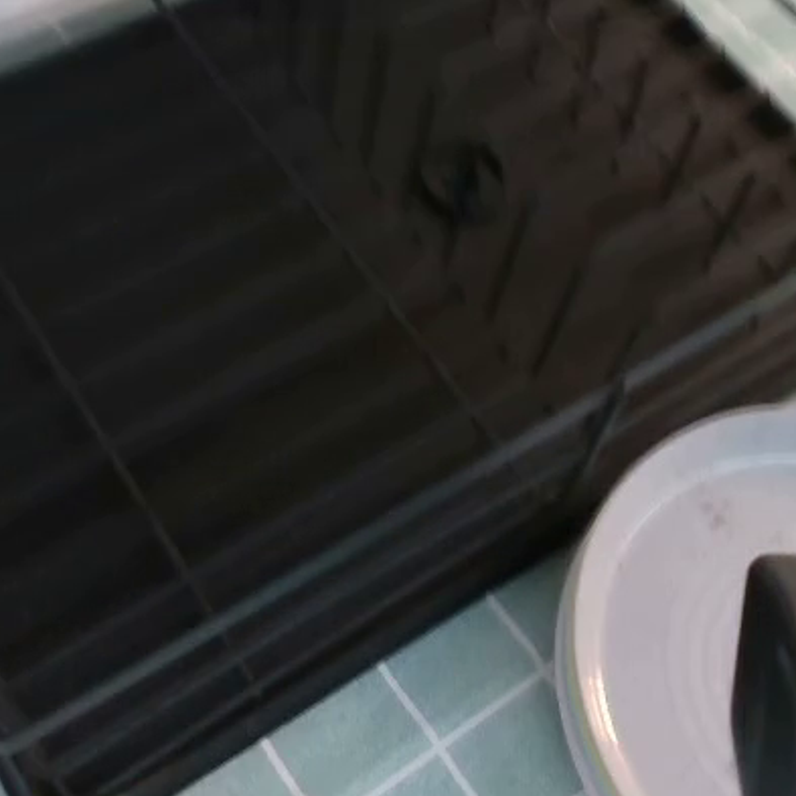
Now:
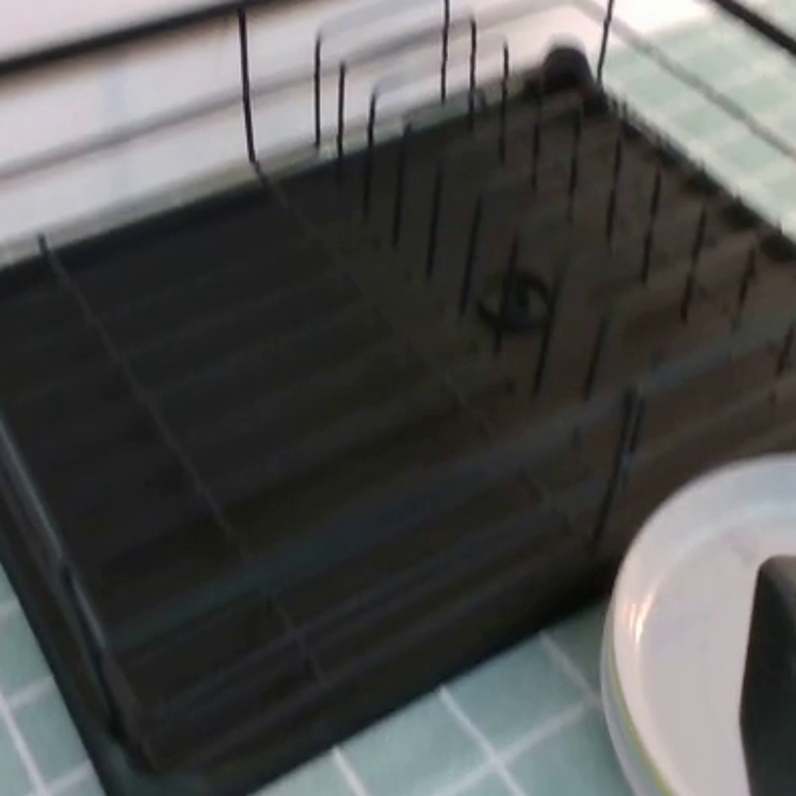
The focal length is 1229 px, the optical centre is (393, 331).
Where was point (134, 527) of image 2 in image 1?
[28, 475]
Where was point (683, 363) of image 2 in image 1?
[674, 342]
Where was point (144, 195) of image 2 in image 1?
[22, 29]
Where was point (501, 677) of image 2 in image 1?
[445, 648]
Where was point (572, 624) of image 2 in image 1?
[522, 585]
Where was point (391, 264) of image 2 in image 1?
[320, 127]
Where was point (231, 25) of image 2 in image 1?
out of view
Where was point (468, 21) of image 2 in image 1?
out of view
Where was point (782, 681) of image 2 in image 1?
on the gripper
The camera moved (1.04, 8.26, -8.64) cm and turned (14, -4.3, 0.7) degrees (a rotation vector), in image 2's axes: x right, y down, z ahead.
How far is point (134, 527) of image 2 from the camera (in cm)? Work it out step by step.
Same point in image 1: (28, 475)
Lens distortion: small
With the camera's turn undone = (28, 475) rotated by (-14, 4.3, -0.7) degrees = (111, 793)
Disparity in y = 793 − 527 = 266 px
Pixels from centre = 793 − 331 = 462 px
Depth = (focal length × move down − pixels from centre × move ahead) ÷ disparity = (1229 × 8.26 − 462 × (-8.64)) ÷ 266 = (10151.54 − (-3991.68)) ÷ 266 = 14143.22 ÷ 266 = 53.2 cm
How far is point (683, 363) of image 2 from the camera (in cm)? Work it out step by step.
Same point in image 1: (674, 342)
Lens distortion: small
With the camera's turn undone = (674, 342) rotated by (-14, 4.3, -0.7) degrees = (786, 648)
Disparity in y = 648 − 363 = 285 px
Pixels from centre = 648 − 331 = 317 px
Depth = (focal length × move down − pixels from centre × move ahead) ÷ disparity = (1229 × 8.26 − 317 × (-8.64)) ÷ 285 = (10151.54 − (-2738.88)) ÷ 285 = 12890.42 ÷ 285 = 45.2 cm
